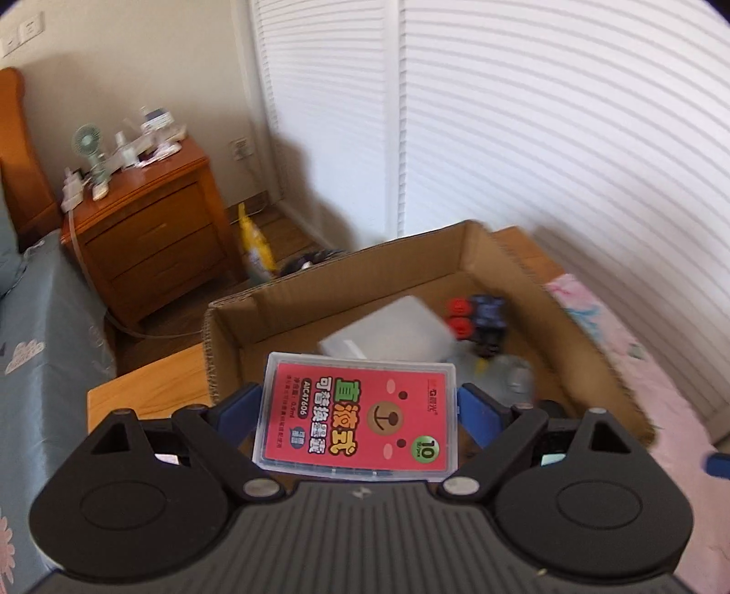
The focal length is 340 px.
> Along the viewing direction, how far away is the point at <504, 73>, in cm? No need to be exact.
It's about 36 centimeters away.
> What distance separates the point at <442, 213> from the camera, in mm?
About 641 millimeters.
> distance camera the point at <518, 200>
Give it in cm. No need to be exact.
Estimated at 47 centimeters.
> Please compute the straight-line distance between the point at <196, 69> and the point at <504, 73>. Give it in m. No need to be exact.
About 1.07 meters, straight-line.
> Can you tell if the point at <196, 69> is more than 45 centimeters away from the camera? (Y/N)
Y
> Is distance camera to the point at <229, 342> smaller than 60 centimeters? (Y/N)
Y
